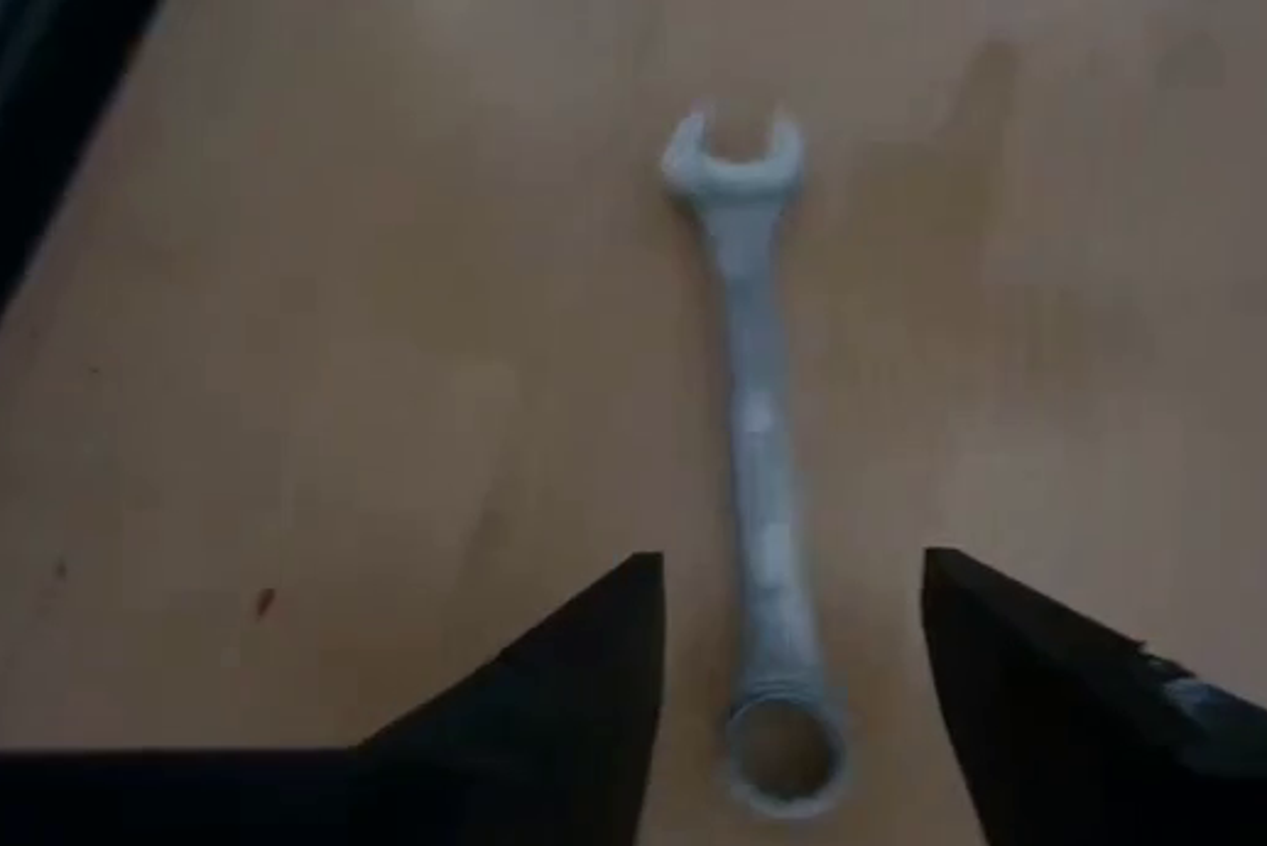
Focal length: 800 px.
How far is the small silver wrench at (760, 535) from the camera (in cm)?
15.8
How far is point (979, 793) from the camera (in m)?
0.088
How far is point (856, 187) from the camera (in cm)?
16.8
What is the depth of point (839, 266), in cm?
16.4
